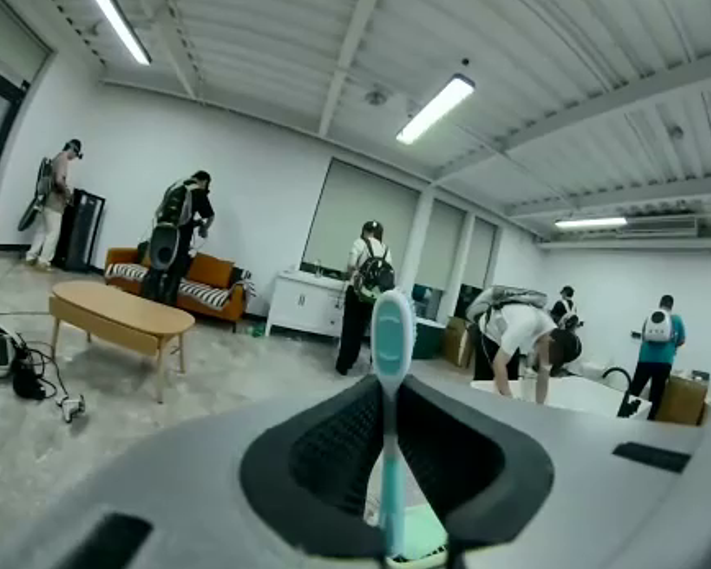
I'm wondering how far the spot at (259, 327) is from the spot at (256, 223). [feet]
4.6

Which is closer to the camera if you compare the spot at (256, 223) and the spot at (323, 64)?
spot at (323, 64)

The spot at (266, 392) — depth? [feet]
6.0

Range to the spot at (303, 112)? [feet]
9.5

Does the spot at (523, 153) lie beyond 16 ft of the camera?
No.

